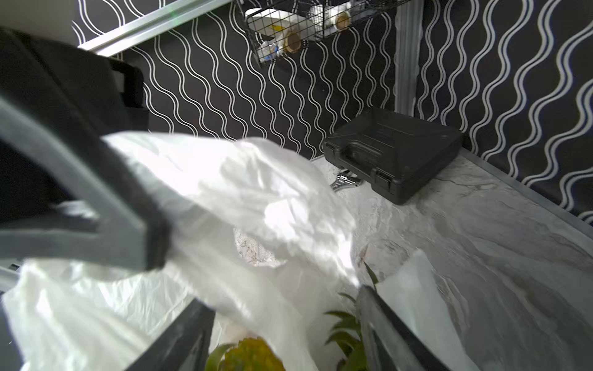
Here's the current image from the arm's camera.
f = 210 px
Query: Tool tip moves 64 centimeters along its heading. Still short of the black tool case at (394, 148) afterwards?
Result: No.
Query: Is the black tool case at (394, 148) located on the left relative to the gripper in this image?
Result: No.
